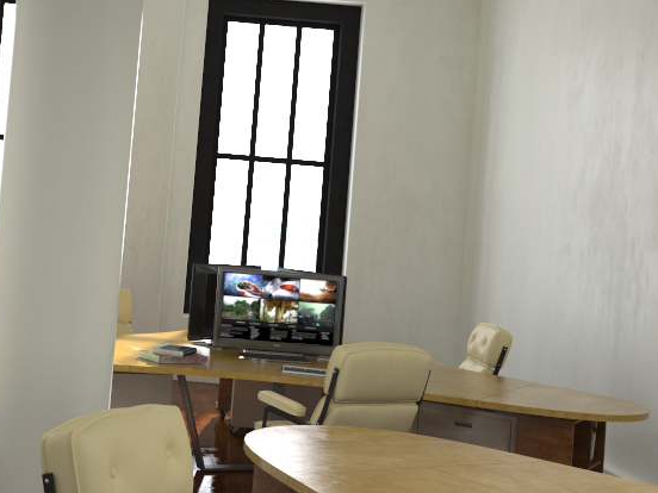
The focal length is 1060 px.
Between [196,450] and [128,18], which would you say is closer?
[128,18]

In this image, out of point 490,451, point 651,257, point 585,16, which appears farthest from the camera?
point 585,16

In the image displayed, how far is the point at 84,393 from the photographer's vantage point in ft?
13.1

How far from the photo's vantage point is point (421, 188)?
1103 centimetres

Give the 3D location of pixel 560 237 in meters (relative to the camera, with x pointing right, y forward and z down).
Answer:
(1.77, 8.81, -0.09)

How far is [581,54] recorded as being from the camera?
8.64 m

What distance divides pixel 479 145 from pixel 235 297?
480cm

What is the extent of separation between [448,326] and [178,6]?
419cm

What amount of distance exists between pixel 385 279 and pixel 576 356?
2.89m

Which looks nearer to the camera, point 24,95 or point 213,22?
point 24,95

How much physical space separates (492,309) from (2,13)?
5.65m

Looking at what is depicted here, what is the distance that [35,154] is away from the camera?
390 cm

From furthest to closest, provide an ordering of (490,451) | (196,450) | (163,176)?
(163,176) > (196,450) > (490,451)

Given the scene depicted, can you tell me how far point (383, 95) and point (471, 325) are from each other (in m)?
2.42

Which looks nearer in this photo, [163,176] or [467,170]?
[163,176]

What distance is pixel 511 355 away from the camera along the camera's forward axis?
9.67 meters

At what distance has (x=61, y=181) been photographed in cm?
390

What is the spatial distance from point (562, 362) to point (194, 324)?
3131 millimetres

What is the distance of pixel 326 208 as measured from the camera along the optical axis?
11173 millimetres

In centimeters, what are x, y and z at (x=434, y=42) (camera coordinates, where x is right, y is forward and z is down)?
(105, 1102, -208)

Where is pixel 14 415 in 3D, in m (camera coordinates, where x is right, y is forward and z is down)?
(-1.18, 3.91, 0.64)

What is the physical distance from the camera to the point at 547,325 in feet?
29.4

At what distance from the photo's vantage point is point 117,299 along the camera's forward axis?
4157 millimetres
